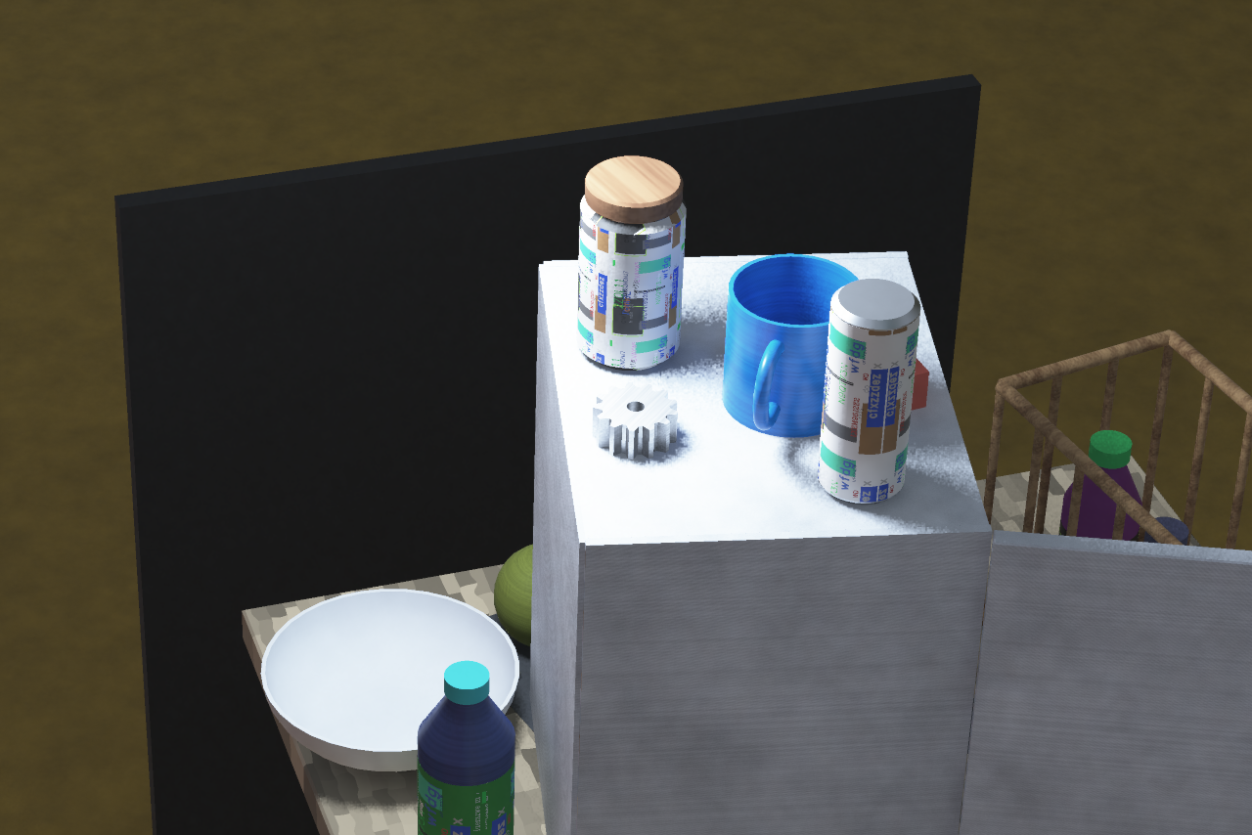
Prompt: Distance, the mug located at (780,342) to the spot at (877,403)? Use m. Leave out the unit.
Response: 0.09

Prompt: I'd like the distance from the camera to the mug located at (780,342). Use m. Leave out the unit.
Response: 2.15

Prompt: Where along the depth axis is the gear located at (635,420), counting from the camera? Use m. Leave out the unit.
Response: 2.16

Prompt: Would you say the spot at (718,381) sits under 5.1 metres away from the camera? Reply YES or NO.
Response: YES

